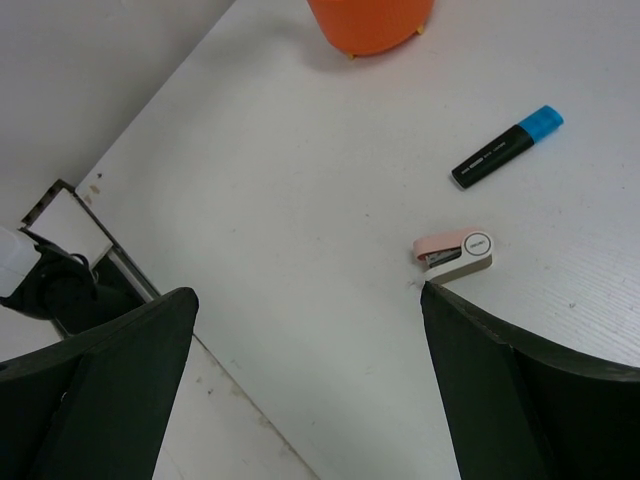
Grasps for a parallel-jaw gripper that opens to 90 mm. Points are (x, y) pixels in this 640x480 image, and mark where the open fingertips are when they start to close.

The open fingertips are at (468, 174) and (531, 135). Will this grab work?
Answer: No

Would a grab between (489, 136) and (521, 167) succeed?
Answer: Yes

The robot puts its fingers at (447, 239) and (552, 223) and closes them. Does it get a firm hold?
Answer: No

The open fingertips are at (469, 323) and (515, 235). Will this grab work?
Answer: No

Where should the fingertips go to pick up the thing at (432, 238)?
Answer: [[447, 228], [462, 290]]

